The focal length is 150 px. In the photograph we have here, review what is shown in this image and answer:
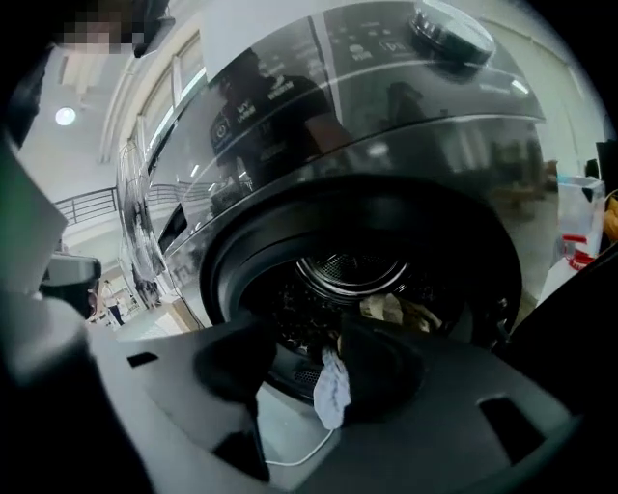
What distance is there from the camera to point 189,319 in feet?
2.60
